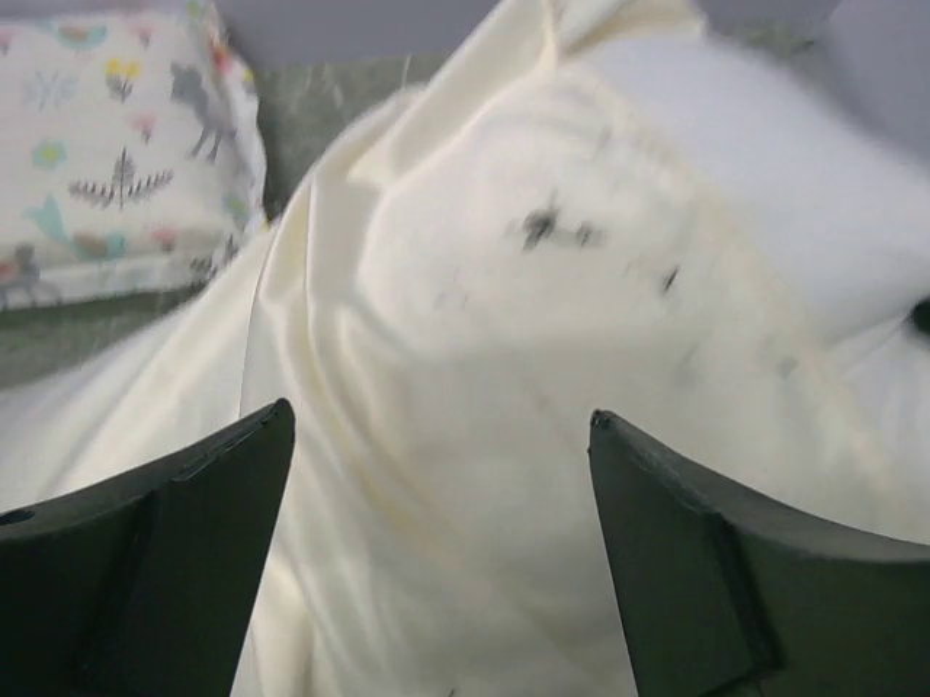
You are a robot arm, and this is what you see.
Taken left-right from the claw, the pillow near <834, 206> is located 124 mm to the right.
In the pointing direction, the distance still to close between the jaws and the pillow near <834, 206> is 71 mm.
